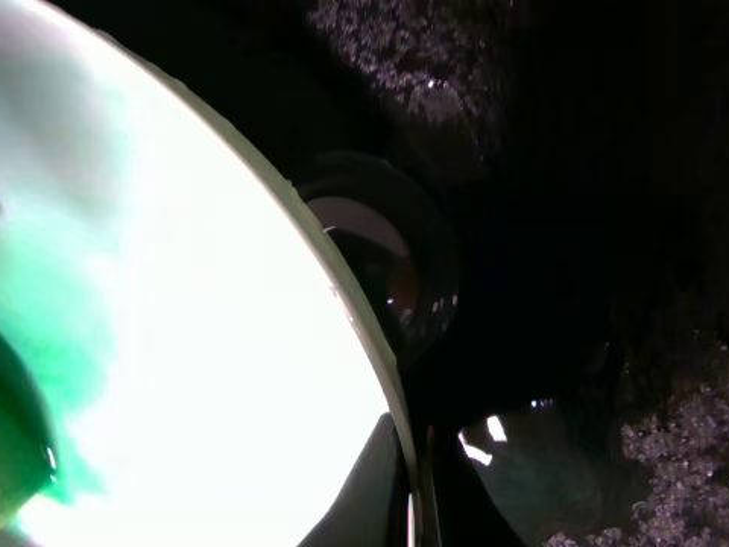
Input: Camera distance of the spot at pixel (x=641, y=485)?
Output: 9.3 cm
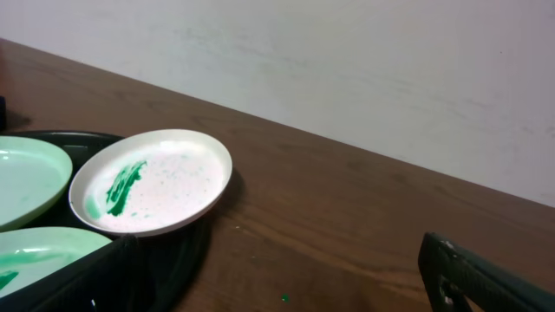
Input: Camera distance of the spot at pixel (x=255, y=283)?
Output: 27.8 cm
